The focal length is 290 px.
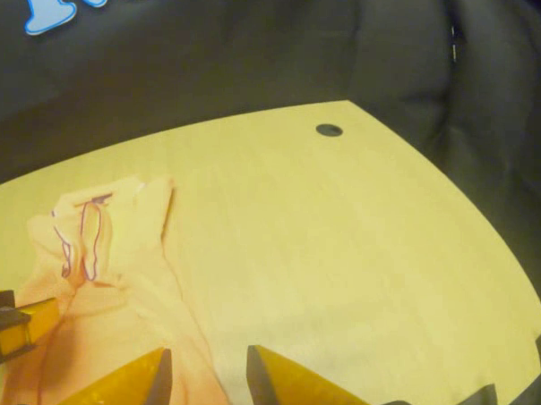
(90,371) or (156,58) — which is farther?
(156,58)

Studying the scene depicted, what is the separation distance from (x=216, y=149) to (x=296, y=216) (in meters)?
0.25

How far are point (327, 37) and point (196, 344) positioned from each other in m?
0.69

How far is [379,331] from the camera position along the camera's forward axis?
0.26 metres

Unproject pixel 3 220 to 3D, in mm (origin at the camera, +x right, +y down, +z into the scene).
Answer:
(-543, 26, 403)

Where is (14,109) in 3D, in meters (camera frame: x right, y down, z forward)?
(-0.538, -0.263, 0.418)

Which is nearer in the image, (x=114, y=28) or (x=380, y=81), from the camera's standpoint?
(x=114, y=28)

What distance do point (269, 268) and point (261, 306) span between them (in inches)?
2.15

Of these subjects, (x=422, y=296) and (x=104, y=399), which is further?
(x=422, y=296)

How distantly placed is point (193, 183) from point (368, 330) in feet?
1.18

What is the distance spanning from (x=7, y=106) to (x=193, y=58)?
433 millimetres

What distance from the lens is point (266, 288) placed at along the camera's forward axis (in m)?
0.30

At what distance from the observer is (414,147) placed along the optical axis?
2.189ft

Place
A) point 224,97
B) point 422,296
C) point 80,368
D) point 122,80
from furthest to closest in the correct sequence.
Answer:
1. point 224,97
2. point 122,80
3. point 422,296
4. point 80,368

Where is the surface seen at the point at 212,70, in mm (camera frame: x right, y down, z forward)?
(-105, -321, 544)

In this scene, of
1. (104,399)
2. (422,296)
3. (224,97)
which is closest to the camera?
(104,399)

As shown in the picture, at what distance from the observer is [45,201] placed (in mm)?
446

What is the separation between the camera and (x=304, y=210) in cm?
40.2

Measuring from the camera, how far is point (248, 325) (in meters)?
0.26

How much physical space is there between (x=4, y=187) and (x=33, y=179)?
11.0 cm

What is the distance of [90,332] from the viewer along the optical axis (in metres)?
0.24

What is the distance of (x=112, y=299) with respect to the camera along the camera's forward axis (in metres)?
0.28

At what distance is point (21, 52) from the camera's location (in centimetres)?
34.0
